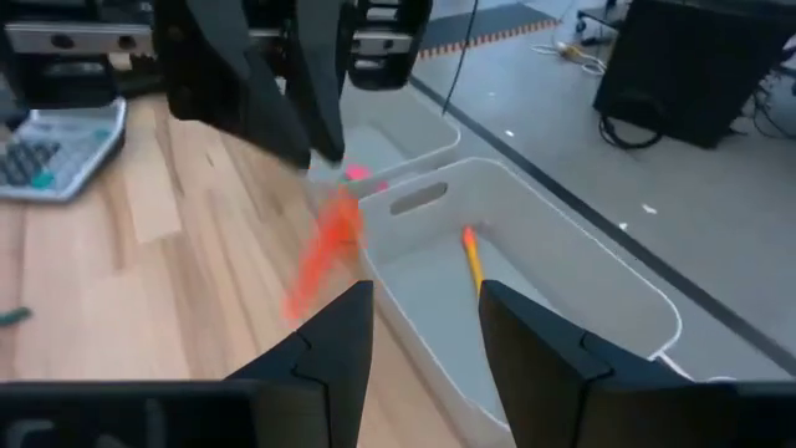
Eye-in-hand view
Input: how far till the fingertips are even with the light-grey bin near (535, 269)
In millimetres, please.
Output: 210
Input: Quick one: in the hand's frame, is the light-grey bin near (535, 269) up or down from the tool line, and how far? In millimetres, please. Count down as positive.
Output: 97
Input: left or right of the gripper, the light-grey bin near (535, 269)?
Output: right
